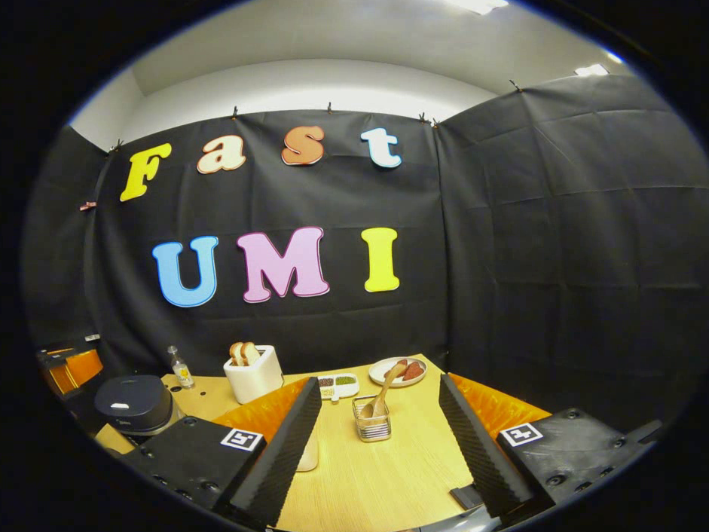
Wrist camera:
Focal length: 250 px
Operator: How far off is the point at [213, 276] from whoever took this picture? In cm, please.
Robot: 87.4 cm.
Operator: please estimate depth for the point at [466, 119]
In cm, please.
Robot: 106.0 cm.
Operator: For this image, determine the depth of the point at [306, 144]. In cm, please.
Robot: 103.0 cm.
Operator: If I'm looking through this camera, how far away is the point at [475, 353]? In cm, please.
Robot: 100.5 cm.
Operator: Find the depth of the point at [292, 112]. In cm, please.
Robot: 101.7 cm.
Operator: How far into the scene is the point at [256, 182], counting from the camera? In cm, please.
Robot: 94.8 cm.
